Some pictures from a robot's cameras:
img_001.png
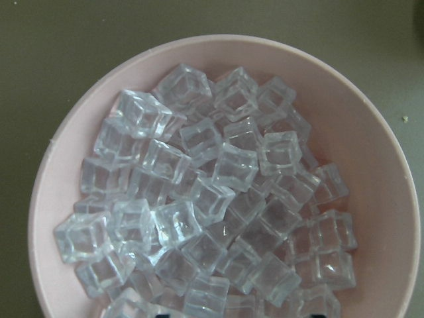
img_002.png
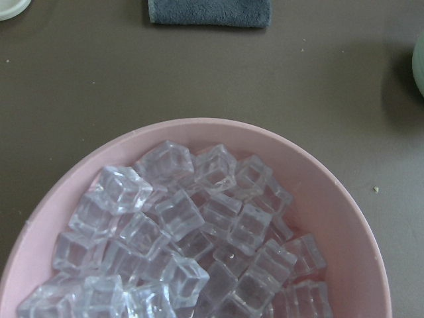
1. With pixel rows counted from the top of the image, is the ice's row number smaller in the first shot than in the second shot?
yes
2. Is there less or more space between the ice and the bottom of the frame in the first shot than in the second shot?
more
